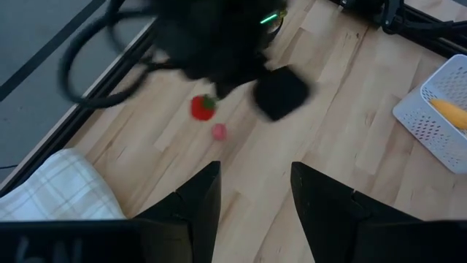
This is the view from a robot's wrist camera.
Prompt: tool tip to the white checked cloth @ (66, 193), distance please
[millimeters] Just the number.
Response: 355

